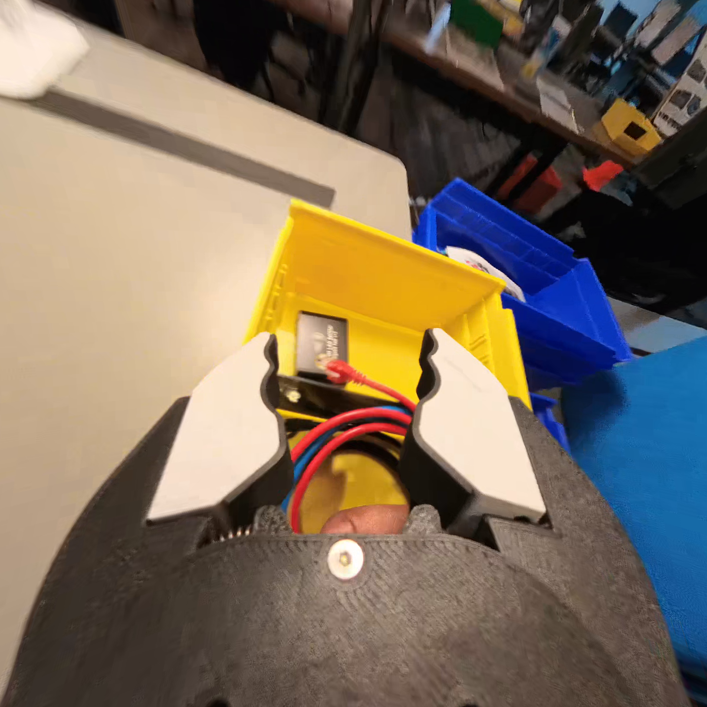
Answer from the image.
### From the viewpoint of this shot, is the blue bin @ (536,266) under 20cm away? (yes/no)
no

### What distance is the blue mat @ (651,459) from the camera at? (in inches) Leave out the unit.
15.5

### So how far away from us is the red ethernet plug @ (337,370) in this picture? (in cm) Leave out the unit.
21.6

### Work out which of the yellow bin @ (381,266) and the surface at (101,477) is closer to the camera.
surface at (101,477)

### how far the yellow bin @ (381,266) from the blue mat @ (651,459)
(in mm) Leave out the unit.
439

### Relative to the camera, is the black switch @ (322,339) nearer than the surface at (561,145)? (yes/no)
yes

